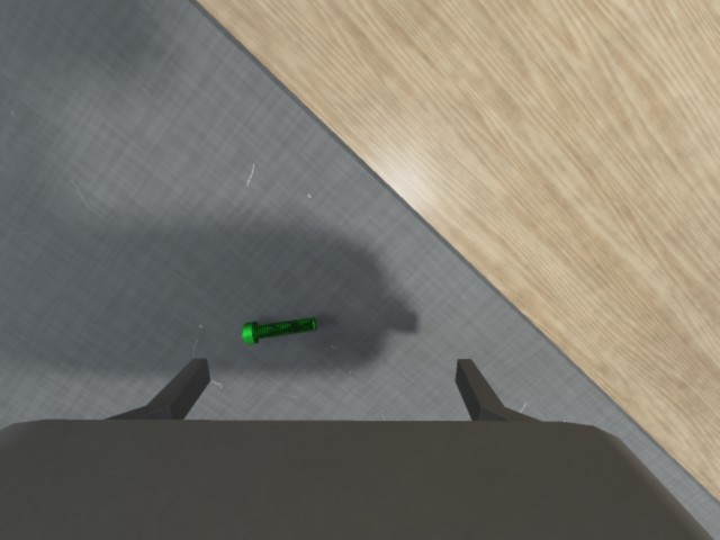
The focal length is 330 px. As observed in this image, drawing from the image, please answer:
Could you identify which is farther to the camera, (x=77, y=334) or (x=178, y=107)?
(x=77, y=334)

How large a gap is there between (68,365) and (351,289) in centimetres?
12.9

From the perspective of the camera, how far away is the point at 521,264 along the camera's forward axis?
100.2 centimetres

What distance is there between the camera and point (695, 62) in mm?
853

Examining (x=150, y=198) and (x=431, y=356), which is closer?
(x=150, y=198)

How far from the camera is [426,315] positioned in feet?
0.46

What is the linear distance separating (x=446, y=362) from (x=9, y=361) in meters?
0.19

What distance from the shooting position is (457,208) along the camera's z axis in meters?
0.95

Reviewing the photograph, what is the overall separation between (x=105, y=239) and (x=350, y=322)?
102 millimetres

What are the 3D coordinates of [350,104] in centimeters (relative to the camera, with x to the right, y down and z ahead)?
(-2.5, -43.9, 86.5)

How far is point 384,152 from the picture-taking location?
2.958ft

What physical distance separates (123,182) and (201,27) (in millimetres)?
61

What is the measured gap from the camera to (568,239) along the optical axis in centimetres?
98.2

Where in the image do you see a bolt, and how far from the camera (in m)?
(276, 329), 0.132 m

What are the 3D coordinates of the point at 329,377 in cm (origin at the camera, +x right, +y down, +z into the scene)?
(-1.4, 4.8, 14.7)

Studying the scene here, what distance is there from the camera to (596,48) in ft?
2.75

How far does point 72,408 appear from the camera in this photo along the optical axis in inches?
5.89

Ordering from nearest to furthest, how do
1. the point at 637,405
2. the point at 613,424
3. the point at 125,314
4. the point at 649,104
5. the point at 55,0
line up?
the point at 55,0, the point at 125,314, the point at 613,424, the point at 649,104, the point at 637,405
